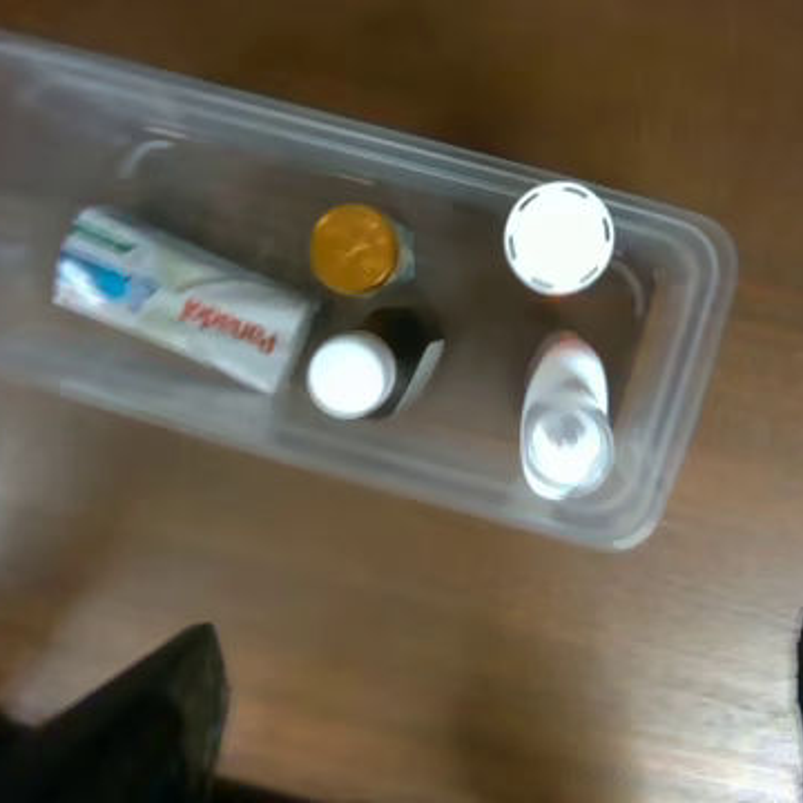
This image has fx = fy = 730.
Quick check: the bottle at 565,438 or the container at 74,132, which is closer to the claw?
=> bottle
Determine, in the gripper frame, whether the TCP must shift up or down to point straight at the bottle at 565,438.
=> down
